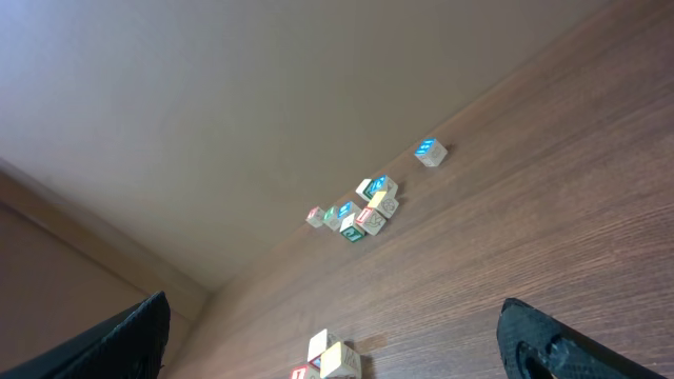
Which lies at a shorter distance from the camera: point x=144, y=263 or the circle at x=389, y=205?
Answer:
the circle at x=389, y=205
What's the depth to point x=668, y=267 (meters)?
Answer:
~0.208 meters
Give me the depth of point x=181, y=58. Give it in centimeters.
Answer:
~62.3 centimeters
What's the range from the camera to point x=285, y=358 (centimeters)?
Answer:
~48.0 centimeters
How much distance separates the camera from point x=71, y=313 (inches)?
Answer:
~33.6 inches
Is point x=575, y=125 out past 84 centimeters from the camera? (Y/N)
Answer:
N
